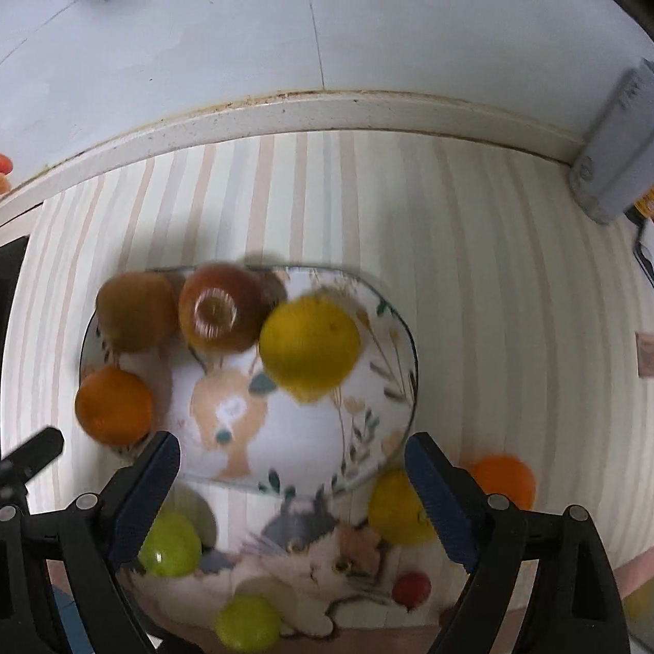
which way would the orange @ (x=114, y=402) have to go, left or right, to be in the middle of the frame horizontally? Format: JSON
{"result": "right"}
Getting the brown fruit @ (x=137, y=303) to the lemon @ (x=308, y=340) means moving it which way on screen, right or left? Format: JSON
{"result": "right"}
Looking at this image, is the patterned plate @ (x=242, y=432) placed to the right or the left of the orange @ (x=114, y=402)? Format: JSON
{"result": "right"}
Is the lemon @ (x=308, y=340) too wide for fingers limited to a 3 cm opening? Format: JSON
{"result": true}
